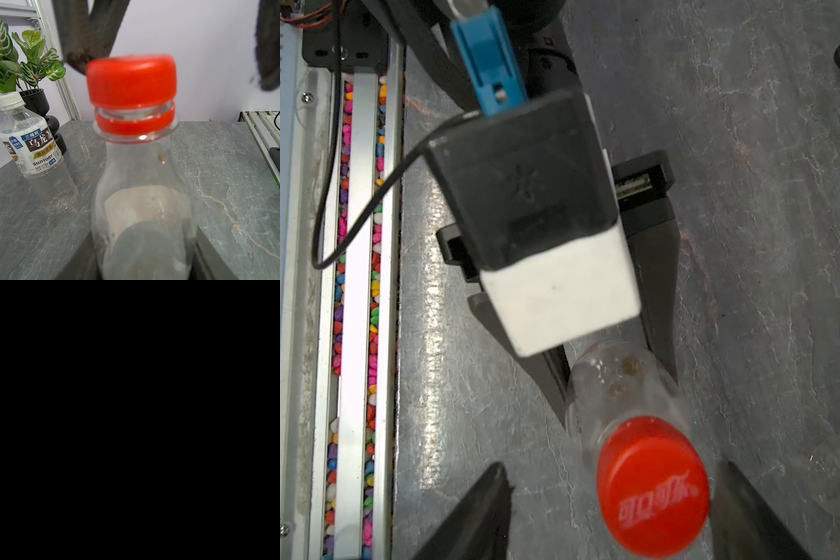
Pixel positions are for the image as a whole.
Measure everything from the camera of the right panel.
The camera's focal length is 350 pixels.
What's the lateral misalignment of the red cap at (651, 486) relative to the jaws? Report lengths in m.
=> 0.010 meters to the right
